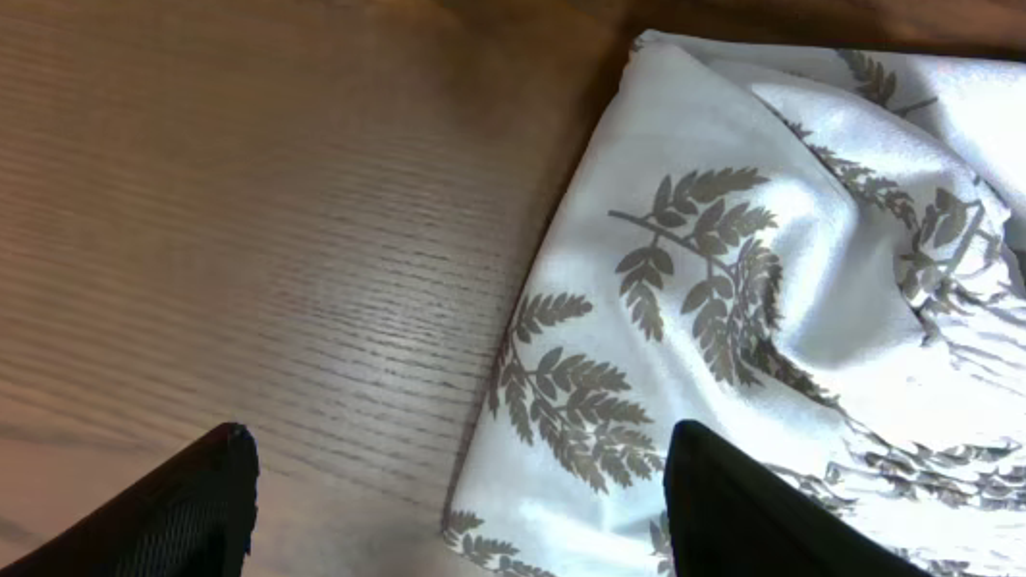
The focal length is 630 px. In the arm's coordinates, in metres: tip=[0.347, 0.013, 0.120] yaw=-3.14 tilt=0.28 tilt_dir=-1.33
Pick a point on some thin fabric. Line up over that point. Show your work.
Thin fabric: at (793, 290)
Going straight down, the gripper lands at: (470, 265)
Offset right in the picture ≈ 0.082 m
Offset up in the picture ≈ 0.010 m (as if seen from straight overhead; perspective puts the point's pixel below the landing spot)
Picture right, in the arm's axes = (cos(yaw), sin(yaw)) = (cos(-3.14), sin(-3.14)) = (-1.000, -0.002)
Picture up, in the arm's axes = (-sin(yaw), cos(yaw)) = (0.002, -1.000)
Move = offset right × picture right + offset up × picture up = 0.082 × (-1.000, -0.002) + 0.010 × (0.002, -1.000) = (-0.082, -0.010) m
Target = tip + move = (0.347, 0.013) + (-0.082, -0.010) = (0.265, 0.003) m
Distance to move = √((-0.082)² + (-0.010)²) = 0.083 m
Already lined up (within 0.02 m)? 0.083 ≥ 0.02, so no
